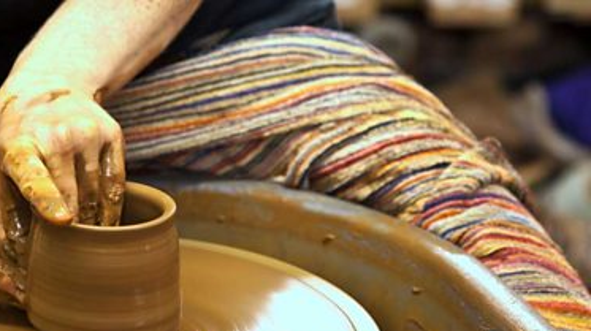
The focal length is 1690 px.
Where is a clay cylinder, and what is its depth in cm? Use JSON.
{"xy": [108, 276], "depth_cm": 113.7}
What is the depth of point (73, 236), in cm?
113.3
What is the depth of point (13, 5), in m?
1.40
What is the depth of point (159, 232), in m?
1.15
